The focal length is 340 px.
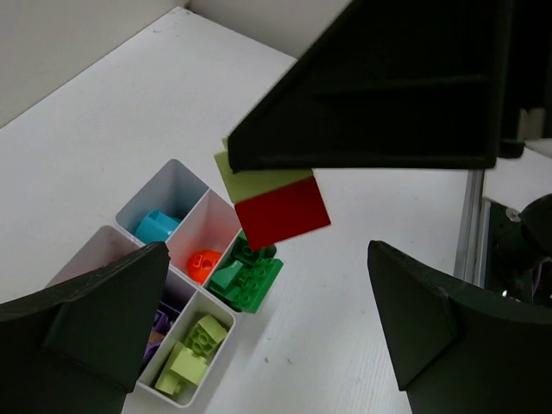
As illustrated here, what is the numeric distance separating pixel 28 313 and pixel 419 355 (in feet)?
0.326

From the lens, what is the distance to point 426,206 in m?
0.572

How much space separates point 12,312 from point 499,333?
100 millimetres

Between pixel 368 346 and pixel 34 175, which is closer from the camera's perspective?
pixel 368 346

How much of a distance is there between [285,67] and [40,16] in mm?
417

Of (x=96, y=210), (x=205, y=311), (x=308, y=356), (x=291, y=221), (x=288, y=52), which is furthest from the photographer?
(x=288, y=52)

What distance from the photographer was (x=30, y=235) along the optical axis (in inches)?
16.28

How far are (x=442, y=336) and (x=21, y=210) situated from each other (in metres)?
0.508

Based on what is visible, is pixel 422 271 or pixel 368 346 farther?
pixel 368 346

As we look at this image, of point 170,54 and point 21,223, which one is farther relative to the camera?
point 170,54

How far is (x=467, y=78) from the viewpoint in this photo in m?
0.091

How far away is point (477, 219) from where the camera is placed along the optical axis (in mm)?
570

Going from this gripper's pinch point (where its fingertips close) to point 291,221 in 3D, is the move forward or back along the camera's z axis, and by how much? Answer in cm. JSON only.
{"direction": "back", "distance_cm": 2.3}

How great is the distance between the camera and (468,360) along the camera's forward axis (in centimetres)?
7.1

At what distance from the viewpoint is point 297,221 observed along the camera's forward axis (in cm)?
12.6

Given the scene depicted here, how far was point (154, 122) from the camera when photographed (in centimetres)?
54.9

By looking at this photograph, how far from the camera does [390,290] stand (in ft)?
0.392

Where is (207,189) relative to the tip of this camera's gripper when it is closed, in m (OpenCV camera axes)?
(-0.072, -0.041, 0.223)

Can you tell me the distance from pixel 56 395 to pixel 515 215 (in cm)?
68.9

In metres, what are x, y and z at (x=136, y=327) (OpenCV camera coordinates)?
(-0.050, 0.041, 0.119)

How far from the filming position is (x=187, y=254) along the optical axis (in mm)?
408

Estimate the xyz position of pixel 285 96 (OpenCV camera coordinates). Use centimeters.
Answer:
(0.2, -3.8, 10.9)

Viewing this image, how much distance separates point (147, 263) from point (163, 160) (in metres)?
0.414

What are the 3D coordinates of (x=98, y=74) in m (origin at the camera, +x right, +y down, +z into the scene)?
(-0.311, -0.238, 0.579)

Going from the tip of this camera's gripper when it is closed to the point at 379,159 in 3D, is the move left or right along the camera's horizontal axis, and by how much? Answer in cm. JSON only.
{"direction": "right", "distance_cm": 3.7}

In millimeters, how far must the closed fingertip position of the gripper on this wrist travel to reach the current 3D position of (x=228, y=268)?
211

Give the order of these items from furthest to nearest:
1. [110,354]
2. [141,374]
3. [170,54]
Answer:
1. [170,54]
2. [141,374]
3. [110,354]
